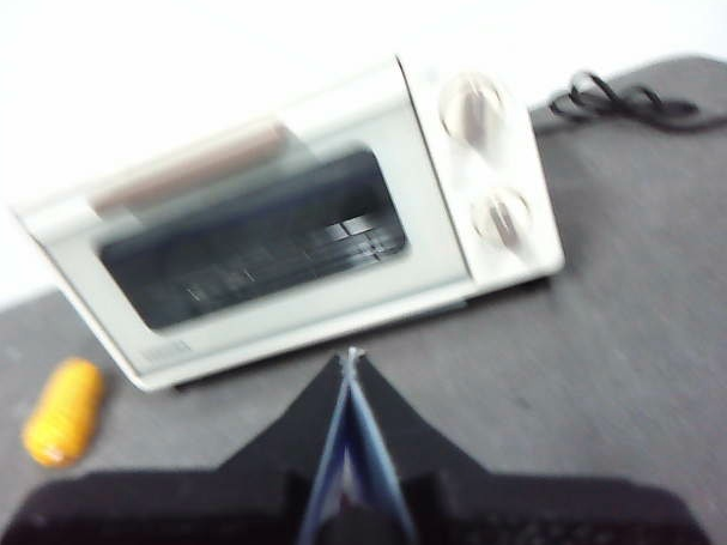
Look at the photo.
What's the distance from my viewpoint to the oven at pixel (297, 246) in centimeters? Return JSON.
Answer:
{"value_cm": 38.7}
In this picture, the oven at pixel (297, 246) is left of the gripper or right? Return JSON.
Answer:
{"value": "left"}
